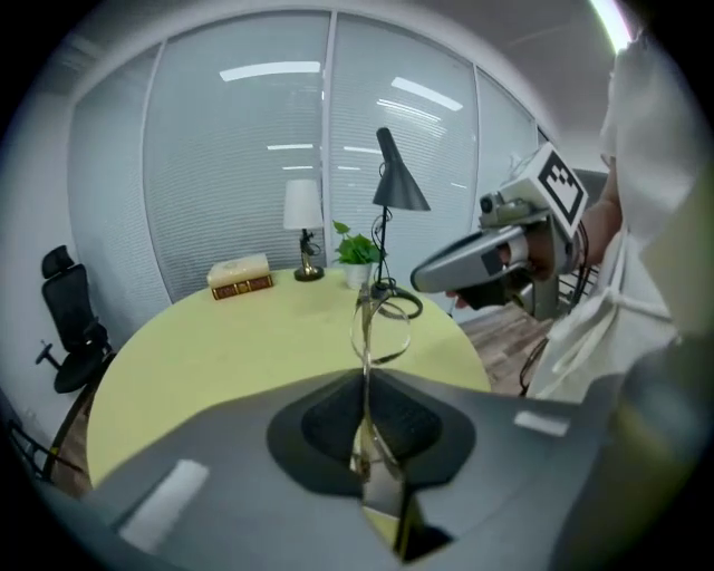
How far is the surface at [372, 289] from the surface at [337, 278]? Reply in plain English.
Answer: The real-world distance between the surface at [372, 289] and the surface at [337, 278] is approximately 0.193 meters.
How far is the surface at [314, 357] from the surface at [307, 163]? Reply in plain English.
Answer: The real-world distance between the surface at [314, 357] and the surface at [307, 163] is approximately 0.870 meters.
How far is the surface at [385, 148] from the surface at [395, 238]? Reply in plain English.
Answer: The real-world distance between the surface at [385, 148] and the surface at [395, 238] is approximately 0.675 meters.
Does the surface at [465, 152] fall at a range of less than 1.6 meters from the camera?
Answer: Yes
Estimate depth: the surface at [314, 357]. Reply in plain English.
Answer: The image puts the surface at [314, 357] at a depth of 0.312 meters.
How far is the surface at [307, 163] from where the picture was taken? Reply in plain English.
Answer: The z-distance from the camera to the surface at [307, 163] is 0.716 meters.
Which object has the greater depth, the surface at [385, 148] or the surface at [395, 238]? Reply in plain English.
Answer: Comparing how far the surface at [385, 148] and the surface at [395, 238] are from the camera, the farther is the surface at [395, 238].
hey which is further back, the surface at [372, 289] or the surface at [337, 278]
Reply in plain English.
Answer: Ranking the surface at [372, 289] and the surface at [337, 278] by depth, the farther comes out as the surface at [337, 278].
